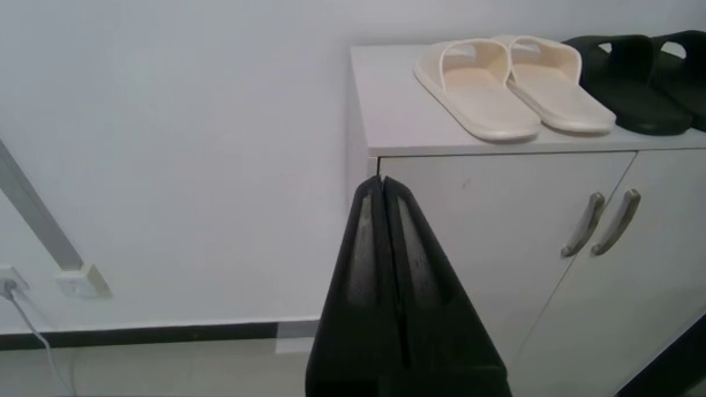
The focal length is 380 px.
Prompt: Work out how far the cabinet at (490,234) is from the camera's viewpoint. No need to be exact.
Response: 39 centimeters or so.

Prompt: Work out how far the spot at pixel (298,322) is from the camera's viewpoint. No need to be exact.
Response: 89 centimeters or so.

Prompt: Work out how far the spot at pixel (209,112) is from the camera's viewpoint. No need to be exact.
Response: 56 centimeters or so.

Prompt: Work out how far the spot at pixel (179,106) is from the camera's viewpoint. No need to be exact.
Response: 55 centimeters or so.

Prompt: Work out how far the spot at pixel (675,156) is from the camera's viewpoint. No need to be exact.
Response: 35 centimeters or so.

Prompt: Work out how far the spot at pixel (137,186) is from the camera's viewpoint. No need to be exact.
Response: 62 centimeters or so.

